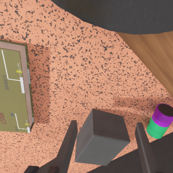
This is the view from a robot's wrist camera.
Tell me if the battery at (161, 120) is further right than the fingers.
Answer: yes
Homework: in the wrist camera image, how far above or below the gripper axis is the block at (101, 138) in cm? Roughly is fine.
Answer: 3 centimetres down
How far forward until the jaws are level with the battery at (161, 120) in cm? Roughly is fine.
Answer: around 4 centimetres
